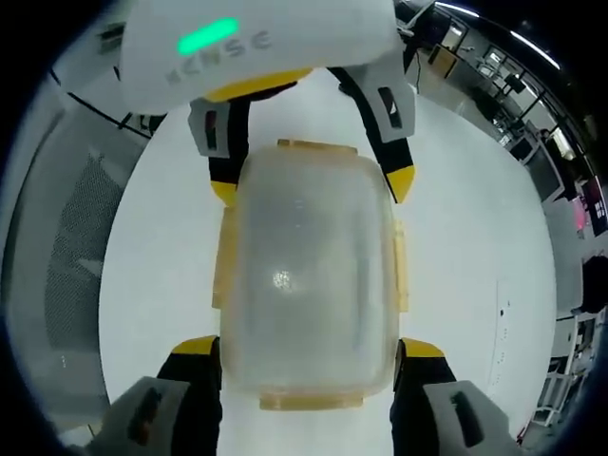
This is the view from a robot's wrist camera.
[request] Find the depth of point (408, 342). Use cm. Round it.
[reply] 9 cm
[request] Estimate the camera's range to the yellow latches at pixel (309, 402). Use cm. Round it.
[reply] 10 cm
